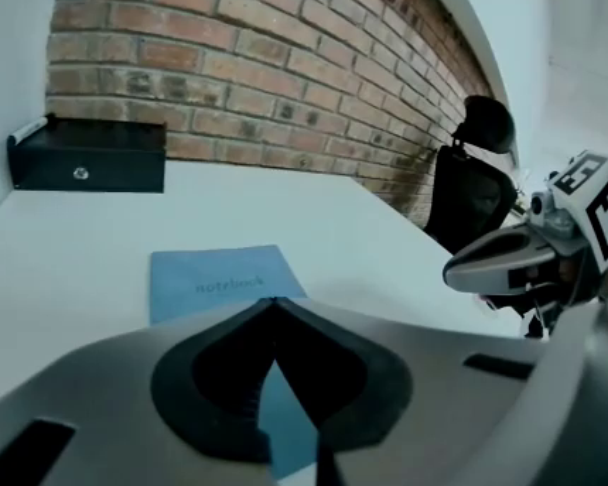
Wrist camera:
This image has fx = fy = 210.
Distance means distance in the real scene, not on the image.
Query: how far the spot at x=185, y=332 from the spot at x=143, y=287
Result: 0.153 m
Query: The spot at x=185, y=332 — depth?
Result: 0.065 m
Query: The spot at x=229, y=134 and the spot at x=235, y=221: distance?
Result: 0.235 m
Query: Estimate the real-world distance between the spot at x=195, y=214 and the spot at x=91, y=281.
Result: 0.163 m
